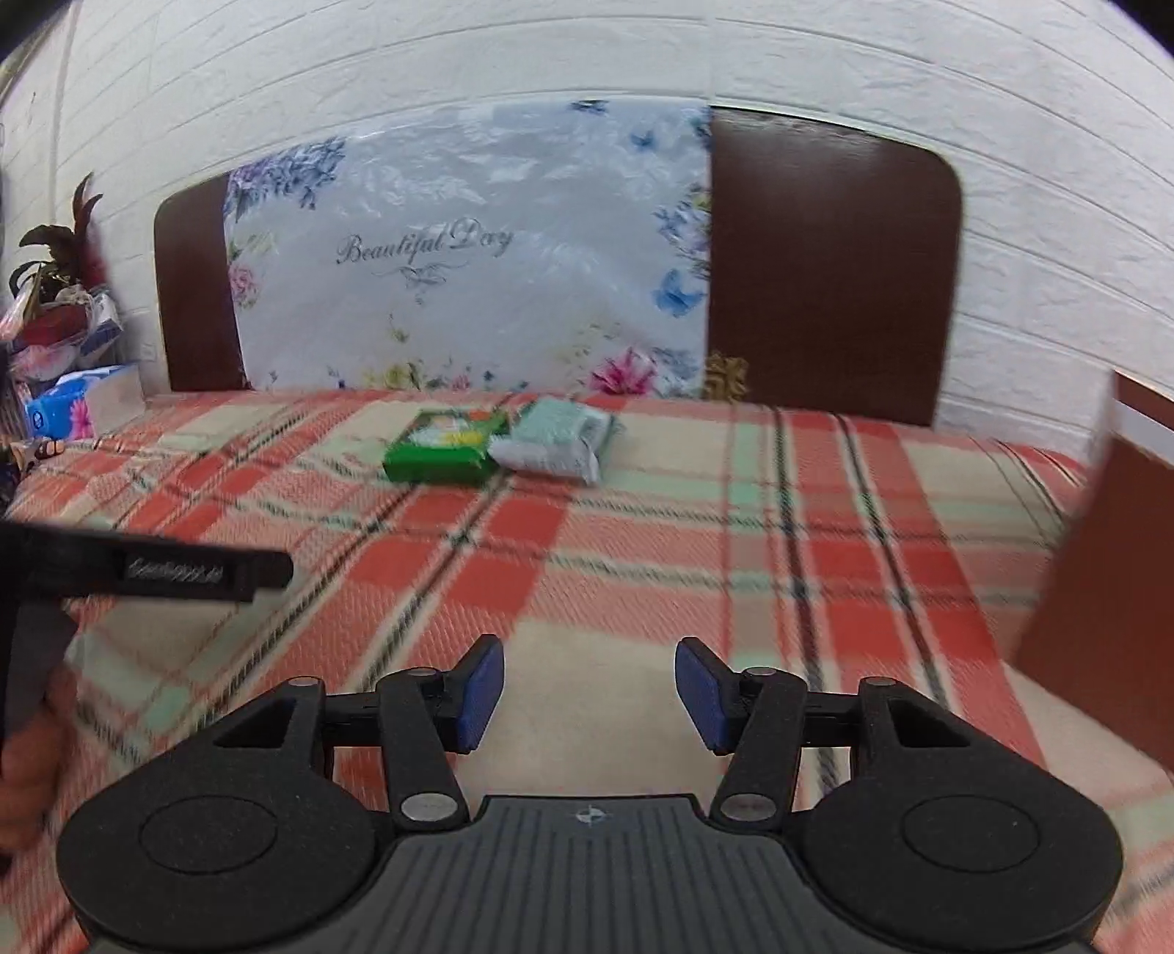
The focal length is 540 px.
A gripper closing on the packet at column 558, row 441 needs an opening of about 4.9 cm.
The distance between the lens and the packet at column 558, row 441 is 27.2 cm.
